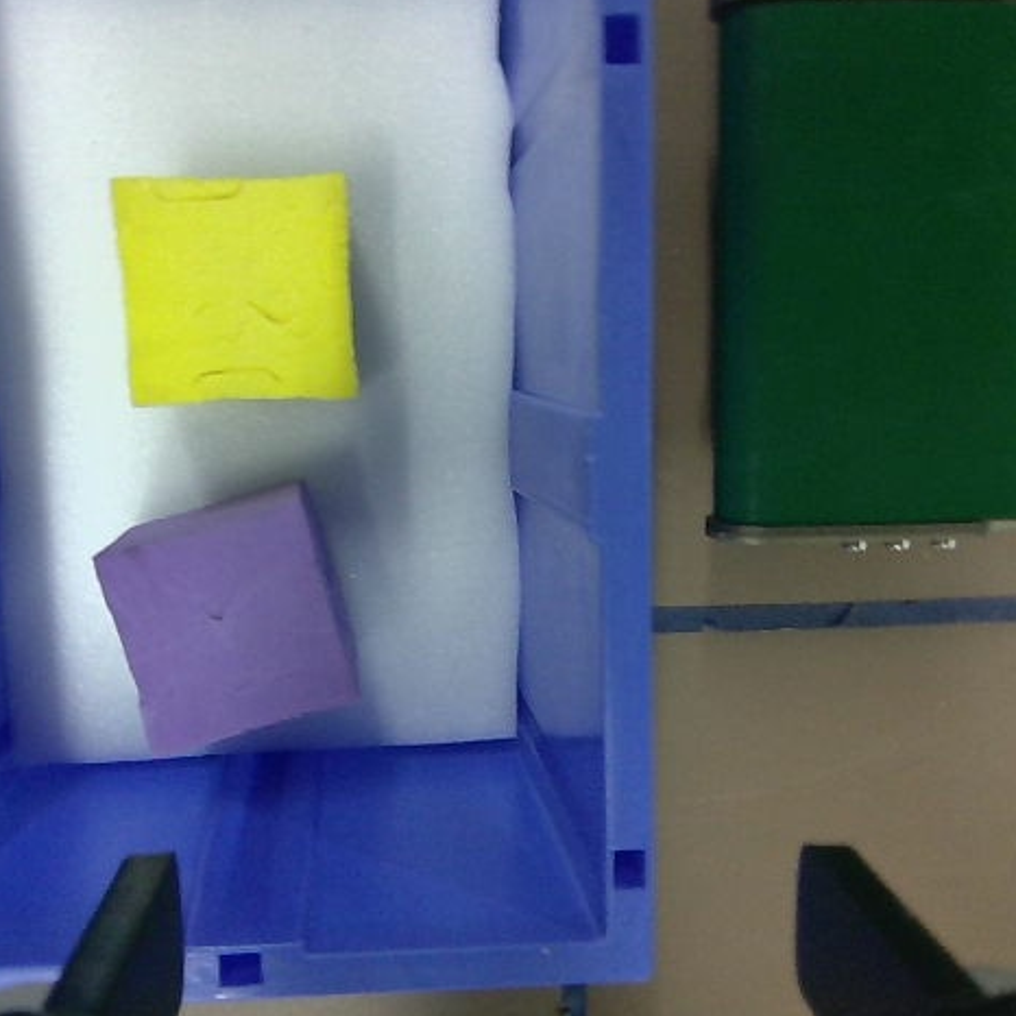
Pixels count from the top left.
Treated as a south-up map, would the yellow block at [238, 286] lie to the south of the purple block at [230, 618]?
Yes
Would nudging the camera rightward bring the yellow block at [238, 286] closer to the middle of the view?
No
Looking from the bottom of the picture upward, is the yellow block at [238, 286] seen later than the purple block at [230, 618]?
Yes
